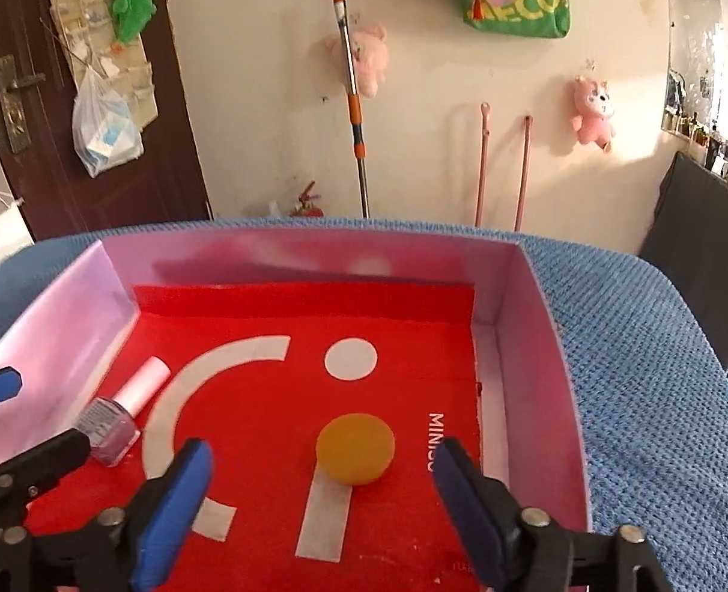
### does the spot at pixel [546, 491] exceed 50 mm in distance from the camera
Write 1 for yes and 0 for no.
1

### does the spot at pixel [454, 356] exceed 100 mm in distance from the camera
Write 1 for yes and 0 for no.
1

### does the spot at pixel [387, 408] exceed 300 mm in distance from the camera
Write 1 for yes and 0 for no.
0

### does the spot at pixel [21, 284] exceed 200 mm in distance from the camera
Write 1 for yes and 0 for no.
1

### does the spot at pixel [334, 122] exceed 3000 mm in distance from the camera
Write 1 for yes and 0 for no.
0

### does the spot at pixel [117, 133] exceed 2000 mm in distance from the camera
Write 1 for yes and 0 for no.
0

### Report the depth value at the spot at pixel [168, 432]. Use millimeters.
185 mm

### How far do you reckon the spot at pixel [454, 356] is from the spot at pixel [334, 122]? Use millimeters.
1161 mm

